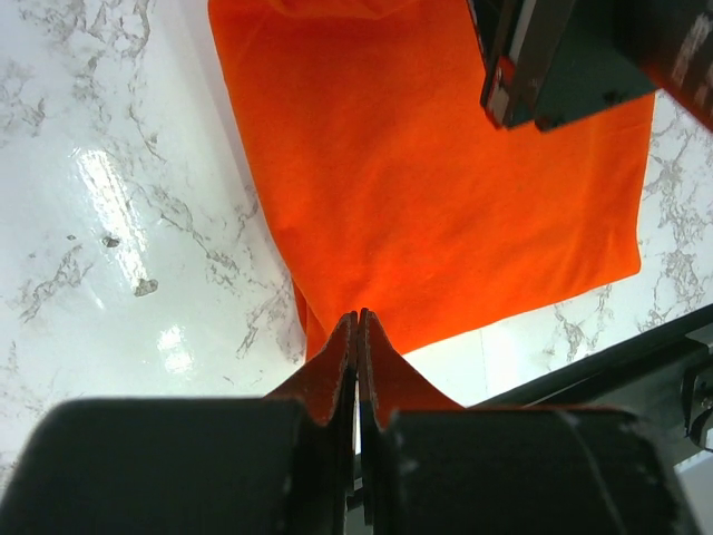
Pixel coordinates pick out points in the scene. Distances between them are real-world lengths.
straight-line distance pixel (214, 41) to pixel (98, 68)	4.5 cm
straight-line distance pixel (48, 379) to pixel (275, 73)	16.8 cm
straight-line distance pixel (549, 389) to pixel (300, 75)	26.3 cm
pixel (275, 73) camera distance	17.8 cm
further back: pixel (549, 389) or pixel (48, 379)	pixel (549, 389)
depth at pixel (300, 75)	18.1 cm
